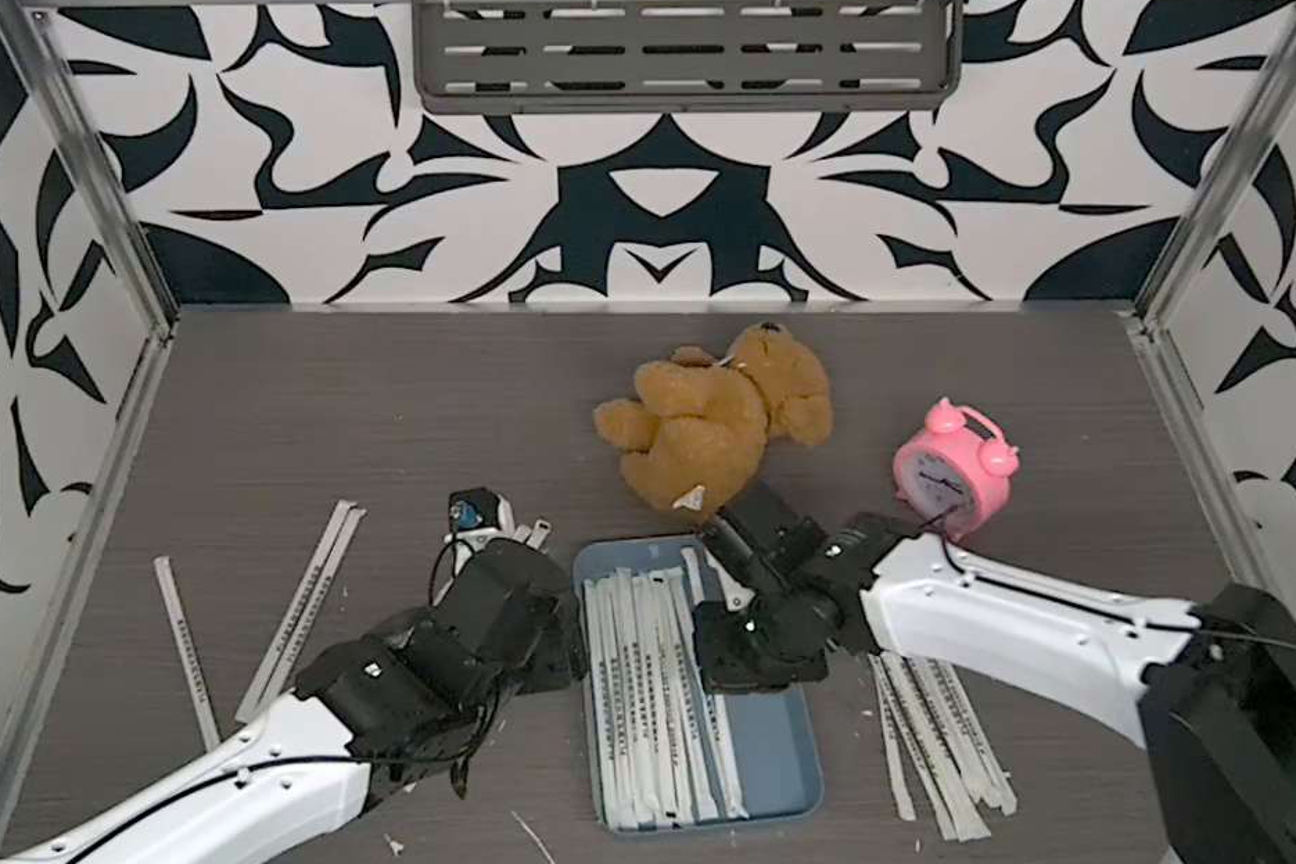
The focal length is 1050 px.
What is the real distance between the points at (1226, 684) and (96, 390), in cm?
108.8
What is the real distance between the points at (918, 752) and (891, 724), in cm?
3.1
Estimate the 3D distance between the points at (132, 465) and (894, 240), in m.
0.87
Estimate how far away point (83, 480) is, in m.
1.13
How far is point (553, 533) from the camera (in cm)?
103.4
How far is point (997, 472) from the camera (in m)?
0.97
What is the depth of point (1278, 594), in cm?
106.0
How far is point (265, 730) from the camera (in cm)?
53.3
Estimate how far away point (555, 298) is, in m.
1.27
